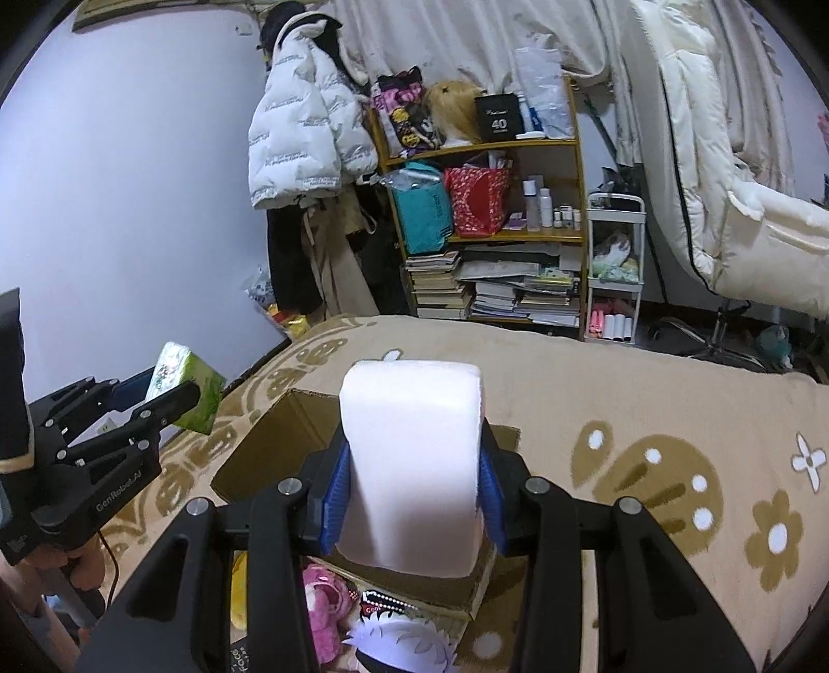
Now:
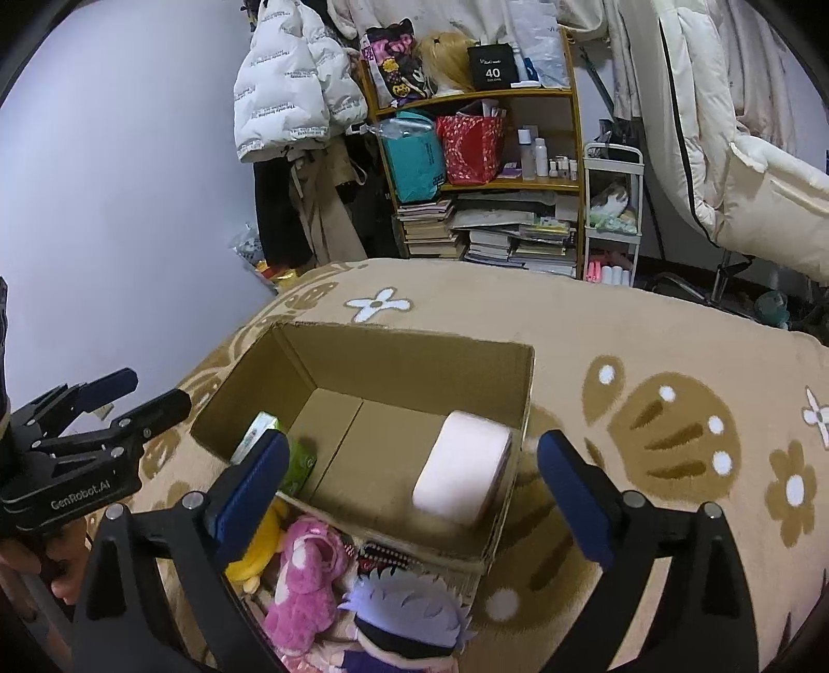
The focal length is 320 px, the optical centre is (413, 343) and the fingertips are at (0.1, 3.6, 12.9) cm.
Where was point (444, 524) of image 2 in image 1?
[437, 575]
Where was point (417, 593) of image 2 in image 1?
[410, 633]
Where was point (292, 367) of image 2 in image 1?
[305, 430]
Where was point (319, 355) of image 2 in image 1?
[330, 421]
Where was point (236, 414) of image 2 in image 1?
[253, 471]
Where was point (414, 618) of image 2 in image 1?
[406, 653]
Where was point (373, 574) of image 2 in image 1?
[373, 616]
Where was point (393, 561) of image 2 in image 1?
[391, 607]
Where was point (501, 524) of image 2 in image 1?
[485, 580]
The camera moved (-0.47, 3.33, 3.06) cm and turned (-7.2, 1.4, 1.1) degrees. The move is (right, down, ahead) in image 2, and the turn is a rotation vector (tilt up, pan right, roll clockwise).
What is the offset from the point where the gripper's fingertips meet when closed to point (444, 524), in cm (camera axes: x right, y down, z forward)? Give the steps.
Match in image 1: (437, 575)
Lens distortion: too large to triangulate
Estimated depth ~ 22.6 cm
Right of the camera ~ 2.5 cm
Down from the camera ~ 14.5 cm
Offset = (right, down, depth) - fingertips = (2.5, 14.5, 22.6) - (0.1, 3.6, 12.9) = (2.4, 10.9, 9.7) cm
Between the fingers? no
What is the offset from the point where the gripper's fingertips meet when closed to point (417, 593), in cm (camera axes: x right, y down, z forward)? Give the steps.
Match in image 1: (410, 633)
Lens distortion: too large to triangulate
Estimated depth ~ 14.9 cm
Right of the camera ~ 0.3 cm
Down from the camera ~ 15.0 cm
Offset = (right, down, depth) - fingertips = (0.3, 15.0, 14.9) - (0.1, 3.6, 12.9) = (0.2, 11.4, 2.0) cm
Between the fingers? no
